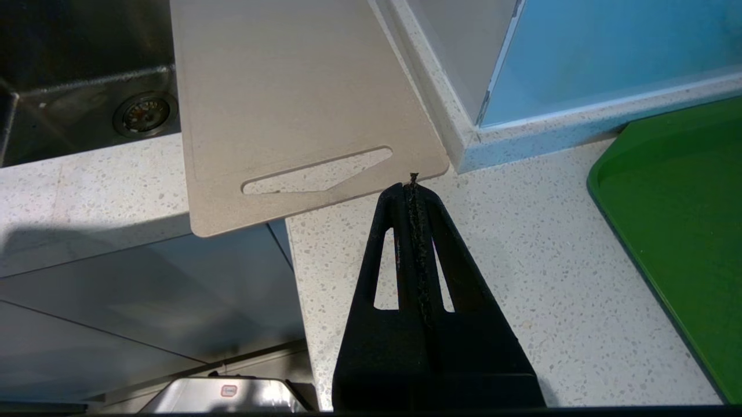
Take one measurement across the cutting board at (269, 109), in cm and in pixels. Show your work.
Physical span ≈ 25.2 cm
Endpoints: (181, 119), (416, 95)
Apparent span = sqrt((416 - 181)^2 + (119 - 95)^2) = 236 px
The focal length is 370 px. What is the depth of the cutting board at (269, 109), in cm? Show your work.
Depth = focal length * physical span / apparent span = 370 * 25.2 / 236 = 39.5 cm
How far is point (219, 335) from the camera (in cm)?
77.4
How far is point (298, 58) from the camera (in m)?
0.432
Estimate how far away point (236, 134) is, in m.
0.384
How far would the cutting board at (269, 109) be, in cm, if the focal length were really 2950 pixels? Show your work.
Depth = focal length * physical span / apparent span = 2950 * 25.2 / 236 = 315.0 cm
